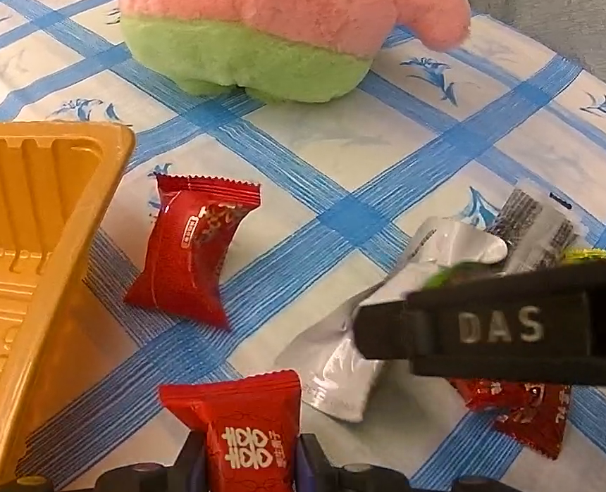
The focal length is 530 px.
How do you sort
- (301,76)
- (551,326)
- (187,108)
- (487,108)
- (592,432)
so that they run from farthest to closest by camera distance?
(487,108), (187,108), (301,76), (592,432), (551,326)

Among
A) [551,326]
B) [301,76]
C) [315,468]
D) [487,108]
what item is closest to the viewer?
[551,326]

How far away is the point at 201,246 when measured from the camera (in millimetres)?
213

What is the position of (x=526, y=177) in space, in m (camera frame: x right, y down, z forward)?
(0.140, -0.046, 0.307)

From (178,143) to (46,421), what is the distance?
173 millimetres

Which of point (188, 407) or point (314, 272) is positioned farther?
point (314, 272)

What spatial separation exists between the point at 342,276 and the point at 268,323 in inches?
1.68

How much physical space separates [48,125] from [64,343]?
99mm

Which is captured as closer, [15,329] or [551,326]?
[551,326]

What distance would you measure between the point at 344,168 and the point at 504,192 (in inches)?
3.81

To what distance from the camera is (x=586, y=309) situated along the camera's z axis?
7.2 centimetres

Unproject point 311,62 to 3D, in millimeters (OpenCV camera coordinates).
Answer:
(6, -102, 279)

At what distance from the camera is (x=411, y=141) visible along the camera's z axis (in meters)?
0.316

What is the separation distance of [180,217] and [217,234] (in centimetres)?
1.8

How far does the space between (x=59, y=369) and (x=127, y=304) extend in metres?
0.043

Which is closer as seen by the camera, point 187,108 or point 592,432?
point 592,432

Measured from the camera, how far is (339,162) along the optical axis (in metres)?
0.295

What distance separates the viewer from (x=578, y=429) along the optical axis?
0.654 feet

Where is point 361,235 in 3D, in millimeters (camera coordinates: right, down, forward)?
(29, -6, 261)

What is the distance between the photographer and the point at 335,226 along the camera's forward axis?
0.864 ft

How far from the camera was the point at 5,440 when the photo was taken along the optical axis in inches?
4.79

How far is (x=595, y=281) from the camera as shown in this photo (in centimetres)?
7.0

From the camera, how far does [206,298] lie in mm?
211
